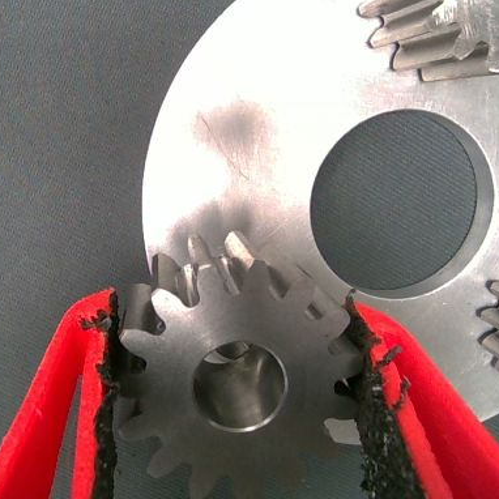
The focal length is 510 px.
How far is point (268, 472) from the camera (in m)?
0.084
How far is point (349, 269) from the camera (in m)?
0.148
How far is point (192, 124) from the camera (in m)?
0.135
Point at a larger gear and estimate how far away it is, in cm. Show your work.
Location: (221, 303)
Edges: (144, 365), (361, 365)
Size in the image = 361 − 144 = 217 px
Actual size ≈ 3.5 cm
Depth = focal length × actual size ÷ size in the image = 510 × 3.5 ÷ 217 = 8.2 cm
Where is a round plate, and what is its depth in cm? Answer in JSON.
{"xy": [282, 75], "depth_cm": 13.5}
